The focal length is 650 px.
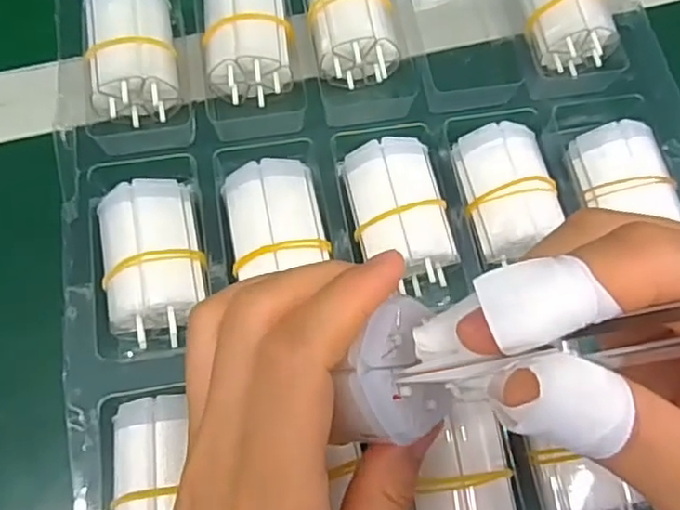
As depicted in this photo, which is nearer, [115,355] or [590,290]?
[590,290]

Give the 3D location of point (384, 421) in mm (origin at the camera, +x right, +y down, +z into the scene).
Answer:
(11, 42, 169)

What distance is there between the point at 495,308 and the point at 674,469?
0.168 feet

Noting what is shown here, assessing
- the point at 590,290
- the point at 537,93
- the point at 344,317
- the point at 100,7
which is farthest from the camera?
the point at 537,93

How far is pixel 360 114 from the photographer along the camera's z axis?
32.1 centimetres

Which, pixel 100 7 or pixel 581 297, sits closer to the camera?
pixel 581 297

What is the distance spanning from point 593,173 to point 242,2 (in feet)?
0.58

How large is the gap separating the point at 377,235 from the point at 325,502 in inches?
5.15

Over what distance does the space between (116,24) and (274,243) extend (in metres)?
0.13

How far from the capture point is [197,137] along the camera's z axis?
31.3cm

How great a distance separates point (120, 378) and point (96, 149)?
0.10 m

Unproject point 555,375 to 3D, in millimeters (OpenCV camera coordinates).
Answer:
(44, 24, 133)

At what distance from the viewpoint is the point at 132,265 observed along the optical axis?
25.4 cm

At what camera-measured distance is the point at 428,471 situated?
0.24 m

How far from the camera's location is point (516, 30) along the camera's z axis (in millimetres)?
336

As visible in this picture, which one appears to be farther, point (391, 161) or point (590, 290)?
point (391, 161)

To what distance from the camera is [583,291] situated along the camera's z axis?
13.6 cm

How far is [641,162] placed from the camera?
0.928 feet

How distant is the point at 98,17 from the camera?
0.959 feet

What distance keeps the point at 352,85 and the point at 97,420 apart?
18.7 centimetres

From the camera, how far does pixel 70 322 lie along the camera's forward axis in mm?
260

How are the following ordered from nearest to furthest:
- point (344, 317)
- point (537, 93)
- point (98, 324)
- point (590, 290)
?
point (590, 290) → point (344, 317) → point (98, 324) → point (537, 93)

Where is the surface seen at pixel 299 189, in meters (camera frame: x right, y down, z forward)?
(-0.017, -0.028, 0.274)
